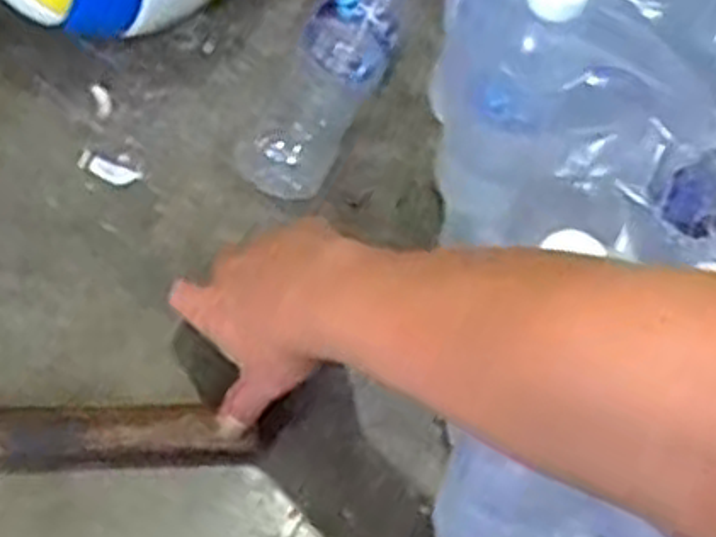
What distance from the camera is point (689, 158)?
505mm

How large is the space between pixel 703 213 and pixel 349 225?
0.941ft

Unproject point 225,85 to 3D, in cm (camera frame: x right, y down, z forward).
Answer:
(-9.4, -13.0, 78.5)

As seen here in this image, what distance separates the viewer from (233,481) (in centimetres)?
66.3

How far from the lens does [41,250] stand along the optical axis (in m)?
0.707

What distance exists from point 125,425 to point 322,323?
0.710 feet

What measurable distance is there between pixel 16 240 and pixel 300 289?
10.90 inches

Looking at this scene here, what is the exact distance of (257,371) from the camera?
1.919 feet

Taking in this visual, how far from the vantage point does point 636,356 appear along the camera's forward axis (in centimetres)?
33.1

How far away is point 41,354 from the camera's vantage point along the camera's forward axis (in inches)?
26.84

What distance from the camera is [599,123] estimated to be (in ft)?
1.709

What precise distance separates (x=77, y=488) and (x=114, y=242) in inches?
6.20

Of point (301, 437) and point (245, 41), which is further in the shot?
point (245, 41)

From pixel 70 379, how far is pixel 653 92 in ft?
1.250

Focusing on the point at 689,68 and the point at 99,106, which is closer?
the point at 689,68

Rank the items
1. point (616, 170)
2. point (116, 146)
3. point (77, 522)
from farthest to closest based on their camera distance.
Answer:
point (116, 146)
point (77, 522)
point (616, 170)

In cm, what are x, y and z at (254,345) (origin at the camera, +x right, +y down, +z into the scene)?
(-5.3, 4.0, 57.3)

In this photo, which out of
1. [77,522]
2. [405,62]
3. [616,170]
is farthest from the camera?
[405,62]

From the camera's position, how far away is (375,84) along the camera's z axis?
78.6 centimetres

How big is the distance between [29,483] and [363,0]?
377mm

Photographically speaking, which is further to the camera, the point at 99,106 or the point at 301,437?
the point at 99,106

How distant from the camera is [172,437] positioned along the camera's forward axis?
64.8cm

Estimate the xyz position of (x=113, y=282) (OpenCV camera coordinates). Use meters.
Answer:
(-0.153, 0.009, 0.693)
